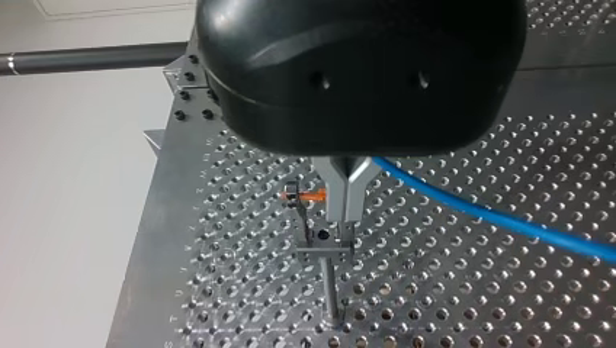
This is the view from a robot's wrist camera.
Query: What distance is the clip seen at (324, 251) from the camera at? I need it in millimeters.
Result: 227 millimeters.
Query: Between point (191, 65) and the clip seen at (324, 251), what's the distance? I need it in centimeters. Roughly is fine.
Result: 37 centimeters.
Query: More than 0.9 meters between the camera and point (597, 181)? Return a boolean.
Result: False
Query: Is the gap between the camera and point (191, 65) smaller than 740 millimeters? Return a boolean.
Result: True
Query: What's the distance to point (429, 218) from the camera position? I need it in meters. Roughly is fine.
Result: 0.37 meters.
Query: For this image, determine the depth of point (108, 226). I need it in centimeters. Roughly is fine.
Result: 127 centimeters.
